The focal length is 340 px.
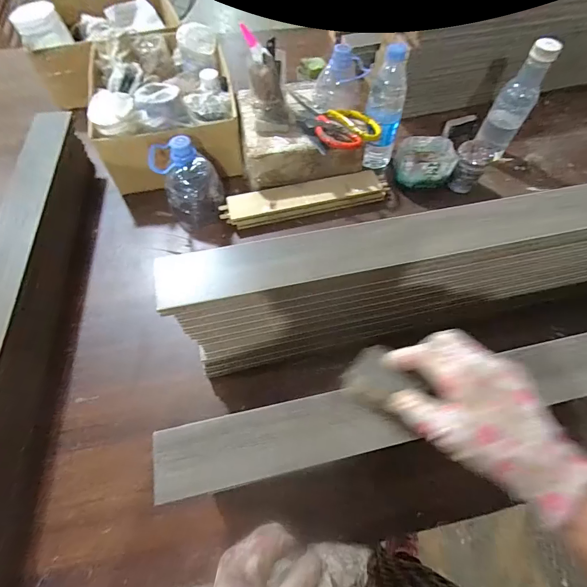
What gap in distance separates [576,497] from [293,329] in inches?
11.38

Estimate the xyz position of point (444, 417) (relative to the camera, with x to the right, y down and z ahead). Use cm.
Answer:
(11.8, 9.7, 26.6)

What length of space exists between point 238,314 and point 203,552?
0.277 meters

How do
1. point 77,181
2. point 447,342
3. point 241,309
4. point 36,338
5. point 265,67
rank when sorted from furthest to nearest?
point 77,181 > point 265,67 > point 36,338 > point 241,309 > point 447,342

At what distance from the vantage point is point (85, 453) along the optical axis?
0.434m

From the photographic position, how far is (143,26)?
82.6 centimetres

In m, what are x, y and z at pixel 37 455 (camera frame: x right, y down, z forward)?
(-0.329, 0.209, 0.438)

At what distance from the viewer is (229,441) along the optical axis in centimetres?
32.5

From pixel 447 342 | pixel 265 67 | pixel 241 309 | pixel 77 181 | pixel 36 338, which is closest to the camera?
pixel 447 342

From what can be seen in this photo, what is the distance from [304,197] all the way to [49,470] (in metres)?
0.550

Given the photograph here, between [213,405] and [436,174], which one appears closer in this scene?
[213,405]

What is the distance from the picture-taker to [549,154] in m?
0.770

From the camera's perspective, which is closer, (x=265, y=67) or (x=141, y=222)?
(x=265, y=67)

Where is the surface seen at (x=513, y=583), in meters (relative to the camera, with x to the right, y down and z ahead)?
(0.629, 0.830, 0.974)

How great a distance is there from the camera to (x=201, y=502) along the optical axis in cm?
40.6

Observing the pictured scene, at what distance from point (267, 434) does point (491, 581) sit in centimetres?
114.1

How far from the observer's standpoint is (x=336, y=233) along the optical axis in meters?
0.389

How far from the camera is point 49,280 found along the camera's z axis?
50.5 cm

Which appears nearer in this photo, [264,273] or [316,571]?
[316,571]

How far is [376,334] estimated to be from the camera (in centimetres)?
48.0

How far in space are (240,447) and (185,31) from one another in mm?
753

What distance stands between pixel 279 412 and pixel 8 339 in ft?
1.132

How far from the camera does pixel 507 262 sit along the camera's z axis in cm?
43.6
